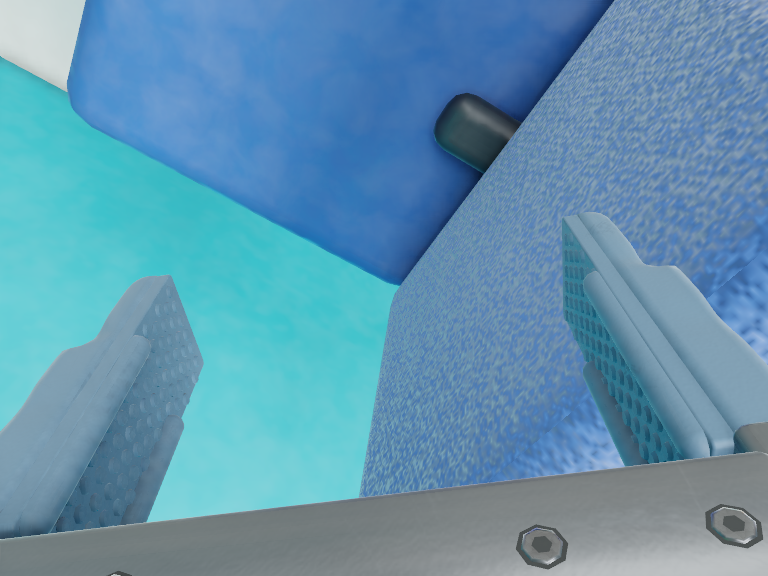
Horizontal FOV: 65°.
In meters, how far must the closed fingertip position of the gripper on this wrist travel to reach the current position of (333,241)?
0.524

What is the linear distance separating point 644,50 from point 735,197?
181 mm

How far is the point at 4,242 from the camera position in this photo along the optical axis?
0.899 m

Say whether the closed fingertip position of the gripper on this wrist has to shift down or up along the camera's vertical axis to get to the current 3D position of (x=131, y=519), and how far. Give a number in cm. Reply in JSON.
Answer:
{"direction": "down", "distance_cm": 4.1}

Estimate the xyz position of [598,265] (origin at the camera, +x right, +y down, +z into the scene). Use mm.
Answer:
(43, -4, 121)

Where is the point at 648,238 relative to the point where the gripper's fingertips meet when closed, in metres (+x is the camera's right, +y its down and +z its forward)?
(0.124, -0.024, 0.125)

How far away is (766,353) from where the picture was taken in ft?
0.741

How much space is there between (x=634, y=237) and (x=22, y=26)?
4.175 ft

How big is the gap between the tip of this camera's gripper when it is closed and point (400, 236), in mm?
507

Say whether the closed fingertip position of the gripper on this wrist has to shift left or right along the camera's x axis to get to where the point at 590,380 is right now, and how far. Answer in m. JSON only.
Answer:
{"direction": "right", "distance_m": 0.046}

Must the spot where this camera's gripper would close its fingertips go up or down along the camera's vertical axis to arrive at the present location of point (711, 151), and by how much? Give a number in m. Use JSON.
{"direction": "up", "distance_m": 0.061}

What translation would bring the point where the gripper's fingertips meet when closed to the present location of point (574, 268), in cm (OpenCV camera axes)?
(4.6, -0.6, -1.8)

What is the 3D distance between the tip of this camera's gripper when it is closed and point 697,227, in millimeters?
166

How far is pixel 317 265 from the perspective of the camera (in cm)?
124.5

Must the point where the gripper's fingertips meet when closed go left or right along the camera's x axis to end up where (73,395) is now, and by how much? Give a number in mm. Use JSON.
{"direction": "left", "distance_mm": 53}

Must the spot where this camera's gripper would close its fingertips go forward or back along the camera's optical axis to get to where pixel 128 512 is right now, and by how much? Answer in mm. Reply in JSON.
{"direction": "back", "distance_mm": 40}

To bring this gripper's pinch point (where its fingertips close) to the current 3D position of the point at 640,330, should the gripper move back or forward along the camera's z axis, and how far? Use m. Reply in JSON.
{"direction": "back", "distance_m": 0.053}

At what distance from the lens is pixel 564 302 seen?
15.0cm

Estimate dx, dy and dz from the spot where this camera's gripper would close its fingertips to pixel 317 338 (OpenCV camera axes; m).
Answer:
(-0.117, 0.089, 0.942)
